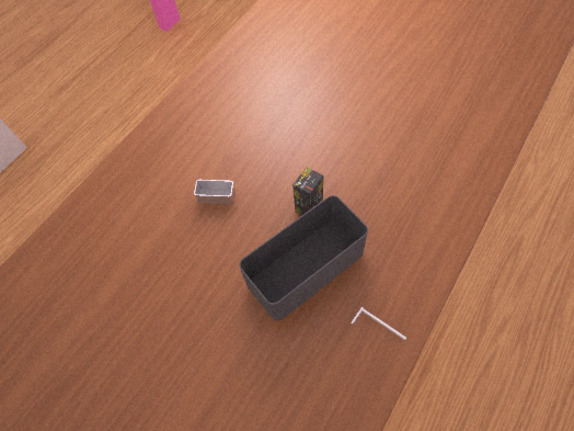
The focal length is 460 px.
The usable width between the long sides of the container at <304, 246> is 8.2 centimetres.
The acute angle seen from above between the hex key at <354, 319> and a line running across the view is 37 deg.
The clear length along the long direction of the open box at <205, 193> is 6.1 centimetres.
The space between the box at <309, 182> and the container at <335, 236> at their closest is 1.9 centimetres.
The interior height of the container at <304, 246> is 8.1 centimetres.
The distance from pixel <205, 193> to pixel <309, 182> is 20.8 centimetres.
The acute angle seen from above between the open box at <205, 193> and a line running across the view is 4 deg.
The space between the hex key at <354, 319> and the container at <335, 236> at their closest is 6.3 centimetres.
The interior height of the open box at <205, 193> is 2.5 centimetres.
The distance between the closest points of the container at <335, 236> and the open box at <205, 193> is 13.2 centimetres.
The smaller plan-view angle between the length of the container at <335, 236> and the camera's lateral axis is 38 deg.
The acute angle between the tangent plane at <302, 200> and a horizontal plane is 90 deg.
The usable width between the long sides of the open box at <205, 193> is 2.9 centimetres.
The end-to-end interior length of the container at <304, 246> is 18.3 centimetres.
